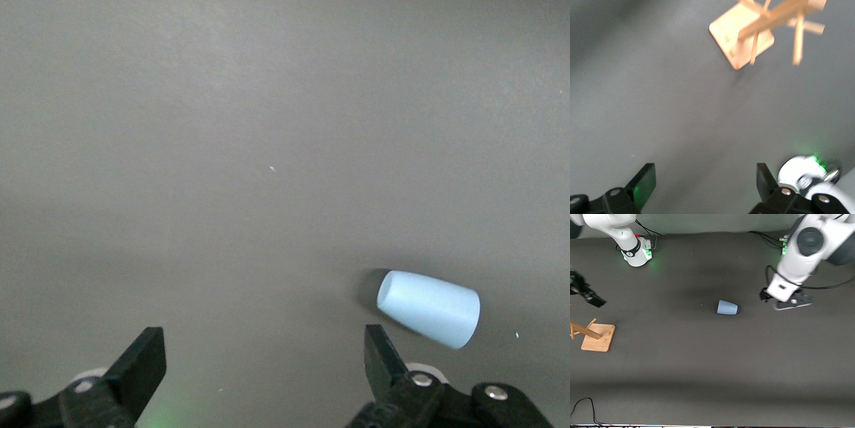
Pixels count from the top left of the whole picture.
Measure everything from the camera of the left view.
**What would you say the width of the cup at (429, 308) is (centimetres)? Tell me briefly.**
About 6.9 centimeters across.

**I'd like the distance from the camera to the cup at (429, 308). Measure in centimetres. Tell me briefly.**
Estimated at 40.6 centimeters.

